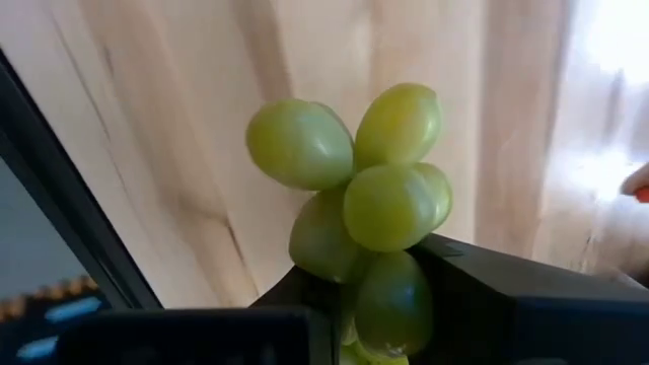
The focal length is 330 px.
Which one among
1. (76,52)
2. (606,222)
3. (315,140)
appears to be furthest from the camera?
(606,222)

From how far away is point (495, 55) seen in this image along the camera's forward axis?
15.3cm

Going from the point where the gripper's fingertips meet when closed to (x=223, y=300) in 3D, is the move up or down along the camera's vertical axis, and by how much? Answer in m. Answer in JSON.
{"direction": "down", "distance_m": 0.048}

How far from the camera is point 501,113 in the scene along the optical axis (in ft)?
0.555

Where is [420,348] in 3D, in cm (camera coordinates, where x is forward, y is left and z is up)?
(6.9, -1.9, -3.5)

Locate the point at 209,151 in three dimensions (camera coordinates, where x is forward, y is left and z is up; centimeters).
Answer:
(14.4, 5.3, 1.4)

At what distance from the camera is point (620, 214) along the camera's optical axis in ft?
0.756

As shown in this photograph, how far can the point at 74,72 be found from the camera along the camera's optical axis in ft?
0.392

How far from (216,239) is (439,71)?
0.442 ft

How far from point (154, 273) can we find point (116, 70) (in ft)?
0.325

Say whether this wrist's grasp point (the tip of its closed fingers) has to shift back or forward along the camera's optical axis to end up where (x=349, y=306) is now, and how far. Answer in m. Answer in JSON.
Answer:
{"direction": "back", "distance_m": 0.033}

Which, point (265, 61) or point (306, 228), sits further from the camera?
point (265, 61)

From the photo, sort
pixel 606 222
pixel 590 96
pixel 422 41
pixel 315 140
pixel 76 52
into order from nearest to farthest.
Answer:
1. pixel 315 140
2. pixel 76 52
3. pixel 422 41
4. pixel 590 96
5. pixel 606 222

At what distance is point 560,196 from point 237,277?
0.668ft

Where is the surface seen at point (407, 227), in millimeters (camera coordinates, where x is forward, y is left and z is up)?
(70, -16, -9)

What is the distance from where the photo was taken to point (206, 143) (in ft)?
0.467

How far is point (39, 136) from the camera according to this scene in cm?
12.6

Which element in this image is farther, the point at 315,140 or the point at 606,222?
the point at 606,222

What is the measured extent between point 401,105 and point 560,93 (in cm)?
14.0

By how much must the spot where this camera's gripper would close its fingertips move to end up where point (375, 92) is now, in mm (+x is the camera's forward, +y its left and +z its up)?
(40, -10, 60)

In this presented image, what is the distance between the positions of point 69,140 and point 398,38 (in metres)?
0.140

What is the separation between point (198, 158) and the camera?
5.69 inches

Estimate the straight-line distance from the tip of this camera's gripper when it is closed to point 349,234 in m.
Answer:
0.034

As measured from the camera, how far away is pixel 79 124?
0.419 ft

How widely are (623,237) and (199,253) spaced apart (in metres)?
0.296

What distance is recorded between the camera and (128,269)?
0.530 ft

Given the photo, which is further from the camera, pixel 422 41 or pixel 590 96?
pixel 590 96
